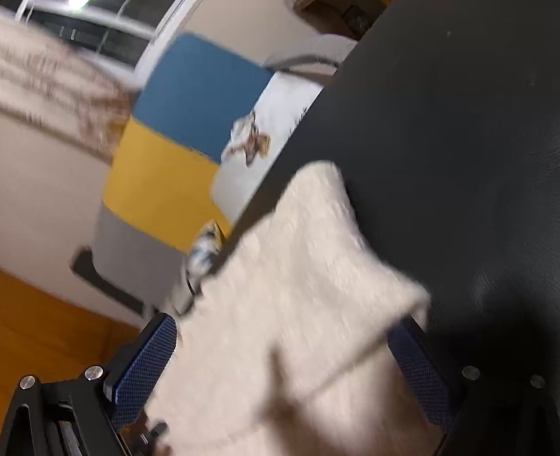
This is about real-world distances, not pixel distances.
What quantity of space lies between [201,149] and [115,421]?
0.94 metres

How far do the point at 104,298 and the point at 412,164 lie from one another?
1.78m

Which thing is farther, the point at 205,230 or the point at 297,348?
the point at 205,230

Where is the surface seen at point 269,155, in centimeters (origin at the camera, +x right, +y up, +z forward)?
(-2.8, 19.0, 69.2)

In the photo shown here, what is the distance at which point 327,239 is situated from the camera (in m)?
0.15

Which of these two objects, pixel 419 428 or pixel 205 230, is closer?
pixel 419 428

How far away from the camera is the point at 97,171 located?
107.5cm

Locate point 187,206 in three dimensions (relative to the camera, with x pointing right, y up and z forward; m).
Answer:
(-0.345, 0.081, 0.975)

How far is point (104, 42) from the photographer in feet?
2.90

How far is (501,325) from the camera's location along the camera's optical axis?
2.95 inches

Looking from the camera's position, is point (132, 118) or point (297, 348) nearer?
point (297, 348)

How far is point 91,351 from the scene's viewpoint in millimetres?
1187

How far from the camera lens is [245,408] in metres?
0.17

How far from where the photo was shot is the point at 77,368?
3.397 feet

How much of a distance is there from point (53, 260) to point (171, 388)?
57.72 inches

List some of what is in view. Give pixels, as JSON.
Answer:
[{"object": "sweater", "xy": [307, 280]}]

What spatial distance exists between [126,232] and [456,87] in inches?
45.48

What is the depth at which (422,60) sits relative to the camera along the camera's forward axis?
0.18 metres
